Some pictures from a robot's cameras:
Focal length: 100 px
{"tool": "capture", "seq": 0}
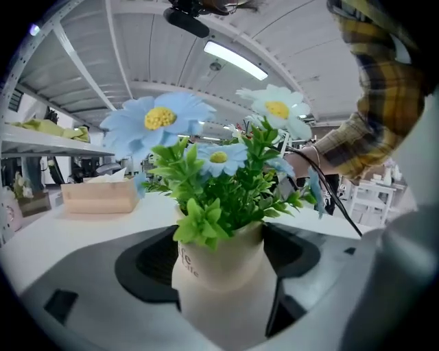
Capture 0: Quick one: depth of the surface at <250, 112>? About 11.5 ft.
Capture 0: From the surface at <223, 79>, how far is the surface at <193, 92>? About 3.0 ft.
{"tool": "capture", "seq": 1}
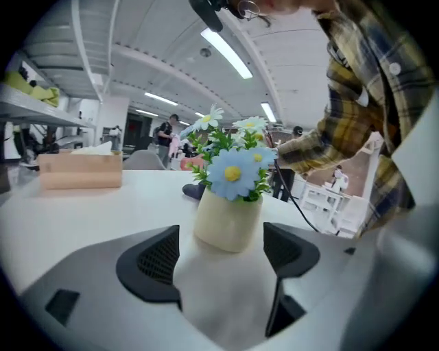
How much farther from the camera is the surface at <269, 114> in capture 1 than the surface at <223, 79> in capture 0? 2.9 ft.
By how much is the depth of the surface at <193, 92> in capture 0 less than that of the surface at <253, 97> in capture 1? 1.2 ft.
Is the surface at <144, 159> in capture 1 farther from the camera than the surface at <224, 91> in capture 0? No.
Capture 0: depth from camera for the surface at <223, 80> About 6.6 ft.
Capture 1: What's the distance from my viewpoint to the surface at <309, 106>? About 7.1 ft.
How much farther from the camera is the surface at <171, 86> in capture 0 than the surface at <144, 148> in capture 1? 2.1 ft.
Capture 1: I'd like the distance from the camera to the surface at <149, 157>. About 3.1 ft.
